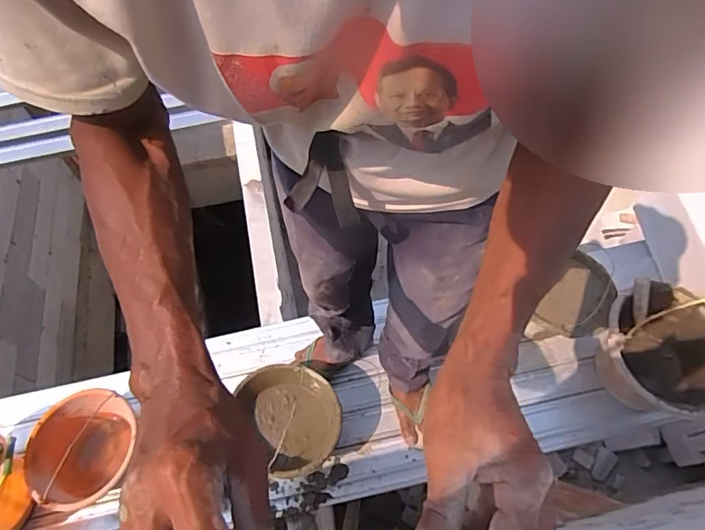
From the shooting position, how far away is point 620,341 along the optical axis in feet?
3.677

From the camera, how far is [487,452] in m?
0.324

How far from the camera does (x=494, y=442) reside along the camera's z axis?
12.76 inches

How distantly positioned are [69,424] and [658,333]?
1.417 m

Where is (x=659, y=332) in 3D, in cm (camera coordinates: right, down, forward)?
(72.8, 15.7, 123.5)

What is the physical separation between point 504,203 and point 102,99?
1.035 ft

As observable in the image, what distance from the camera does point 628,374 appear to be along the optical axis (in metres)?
1.118

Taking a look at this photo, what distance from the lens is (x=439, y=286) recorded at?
71.2 centimetres

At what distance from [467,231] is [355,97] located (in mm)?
322

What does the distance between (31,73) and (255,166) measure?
1.408 meters

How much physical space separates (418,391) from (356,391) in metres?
0.165

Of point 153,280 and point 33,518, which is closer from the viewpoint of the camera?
point 153,280

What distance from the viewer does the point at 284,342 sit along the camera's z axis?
134.6 cm

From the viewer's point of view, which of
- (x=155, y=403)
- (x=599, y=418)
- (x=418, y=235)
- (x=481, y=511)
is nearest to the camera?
(x=155, y=403)

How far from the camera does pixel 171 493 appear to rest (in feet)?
0.852

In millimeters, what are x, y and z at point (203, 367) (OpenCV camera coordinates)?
(-103, 70, 334)

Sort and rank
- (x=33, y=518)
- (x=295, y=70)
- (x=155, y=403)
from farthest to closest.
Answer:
(x=33, y=518) → (x=155, y=403) → (x=295, y=70)

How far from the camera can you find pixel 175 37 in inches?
10.48

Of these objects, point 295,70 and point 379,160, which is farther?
point 379,160

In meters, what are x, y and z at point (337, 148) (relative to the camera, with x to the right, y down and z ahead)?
(-0.016, -0.115, 0.477)

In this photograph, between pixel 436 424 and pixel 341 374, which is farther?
pixel 341 374

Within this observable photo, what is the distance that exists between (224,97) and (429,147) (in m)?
0.158

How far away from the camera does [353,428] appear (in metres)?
1.241
